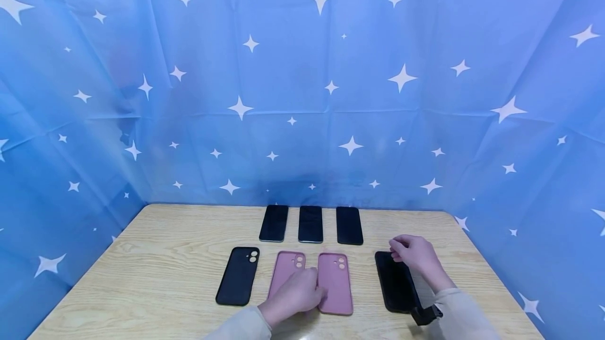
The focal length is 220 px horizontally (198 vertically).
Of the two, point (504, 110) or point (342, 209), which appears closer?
point (504, 110)

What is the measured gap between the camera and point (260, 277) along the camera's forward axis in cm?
53.1

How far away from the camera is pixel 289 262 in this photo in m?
0.559

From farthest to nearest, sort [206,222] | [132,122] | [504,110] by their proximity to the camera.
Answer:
1. [206,222]
2. [132,122]
3. [504,110]

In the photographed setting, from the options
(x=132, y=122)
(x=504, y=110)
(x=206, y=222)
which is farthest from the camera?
(x=206, y=222)

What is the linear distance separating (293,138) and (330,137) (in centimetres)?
9.8

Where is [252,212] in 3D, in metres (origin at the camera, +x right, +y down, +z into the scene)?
(-0.139, 0.149, 0.709)

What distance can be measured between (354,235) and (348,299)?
0.607 ft

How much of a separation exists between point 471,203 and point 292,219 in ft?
1.691

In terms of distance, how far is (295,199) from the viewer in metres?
0.712

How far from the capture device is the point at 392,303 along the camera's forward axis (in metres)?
0.484

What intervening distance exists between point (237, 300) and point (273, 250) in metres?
0.148

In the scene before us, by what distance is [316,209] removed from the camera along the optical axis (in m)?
0.710

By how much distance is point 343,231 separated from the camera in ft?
2.089

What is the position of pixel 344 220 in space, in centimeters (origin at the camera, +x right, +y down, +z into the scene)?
(14.6, 17.2, 67.6)

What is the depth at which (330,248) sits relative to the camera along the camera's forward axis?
0.590m

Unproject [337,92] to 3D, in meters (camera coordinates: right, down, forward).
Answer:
(0.097, -0.200, 0.522)

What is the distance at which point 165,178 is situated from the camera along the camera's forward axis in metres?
0.682

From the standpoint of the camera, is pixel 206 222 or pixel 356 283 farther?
pixel 206 222

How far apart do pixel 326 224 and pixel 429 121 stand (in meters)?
0.408

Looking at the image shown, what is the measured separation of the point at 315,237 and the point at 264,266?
16.0 centimetres

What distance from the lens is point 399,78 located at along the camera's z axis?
0.499m
